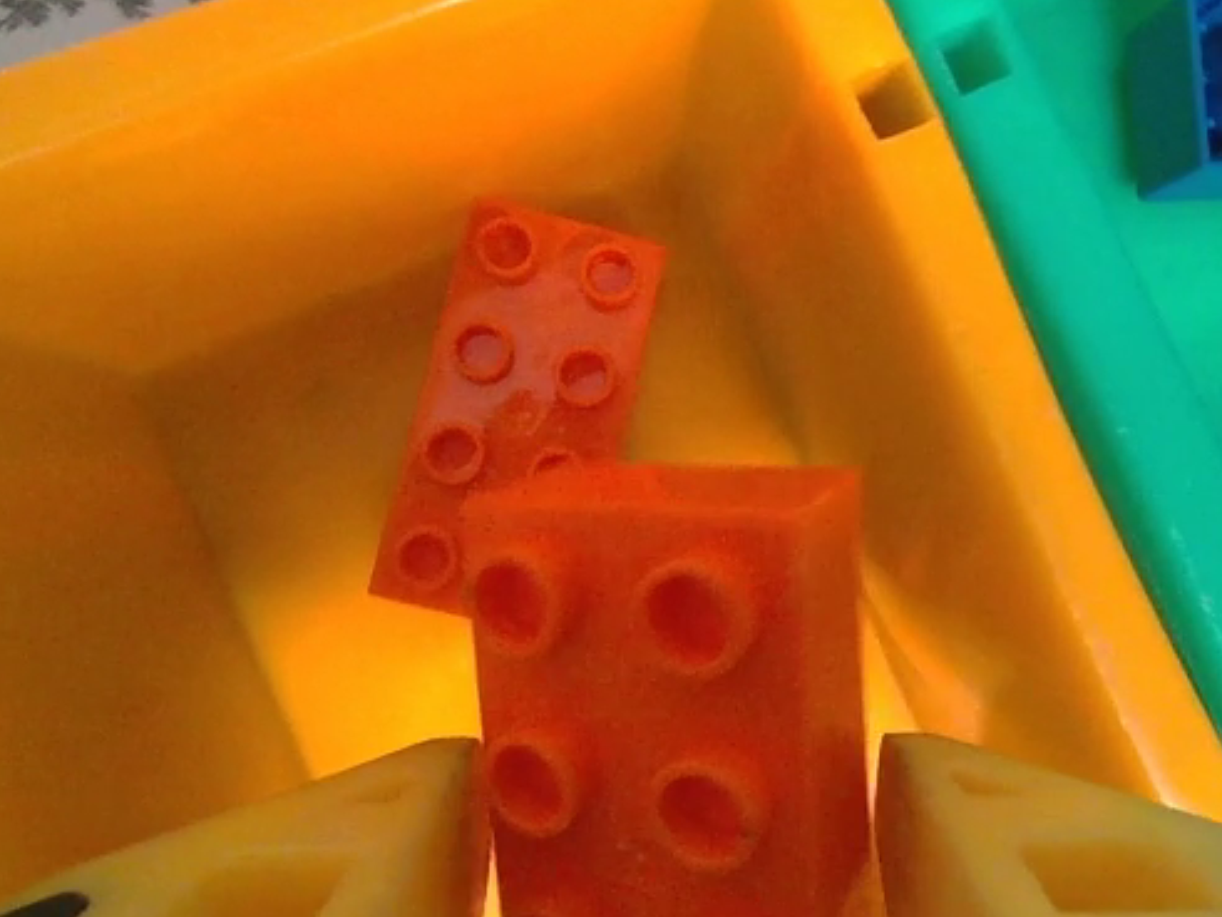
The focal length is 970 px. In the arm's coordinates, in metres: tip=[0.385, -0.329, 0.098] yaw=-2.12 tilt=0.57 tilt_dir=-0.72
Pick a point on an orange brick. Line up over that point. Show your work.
Orange brick: pixel (669, 629)
Spot straight below the gripper: (682, 780)
Gap right in the image: about -0.003 m
Gap up in the image: about 0.017 m
Image right, in the arm's axes = (cos(yaw), sin(yaw)) = (cos(-2.12), sin(-2.12)) = (-0.522, -0.853)
Image up, in the arm's axes = (-sin(yaw), cos(yaw)) = (0.853, -0.522)
Move = gap right * image right + gap up * image up = -0.003 * (-0.522, -0.853) + 0.017 * (0.853, -0.522) = (0.016, -0.006) m
Goal = tip + move = (0.385, -0.329) + (0.016, -0.006) = (0.401, -0.335) m
Length of the move = sqrt(0.016^2 + (-0.006)^2) = 0.017 m
Lined up before moving (within 0.02 m)? 0.017 < 0.02, so yes
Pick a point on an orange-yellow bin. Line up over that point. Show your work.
Orange-yellow bin: pixel (155, 249)
Spot straight below the gripper: (682, 780)
Gap right in the image: about -0.061 m
Gap up in the image: about 0.059 m
Image right, in the arm's axes = (cos(yaw), sin(yaw)) = (cos(-2.12), sin(-2.12)) = (-0.522, -0.853)
Image up, in the arm's axes = (-sin(yaw), cos(yaw)) = (0.853, -0.522)
Move = gap right * image right + gap up * image up = -0.061 * (-0.522, -0.853) + 0.059 * (0.853, -0.522) = (0.082, 0.021) m
Goal = tip + move = (0.385, -0.329) + (0.082, 0.021) = (0.467, -0.308) m
Length of the move = sqrt(0.082^2 + 0.021^2) = 0.085 m
Lined up before moving (within 0.02 m)? 0.085 >= 0.02, so no
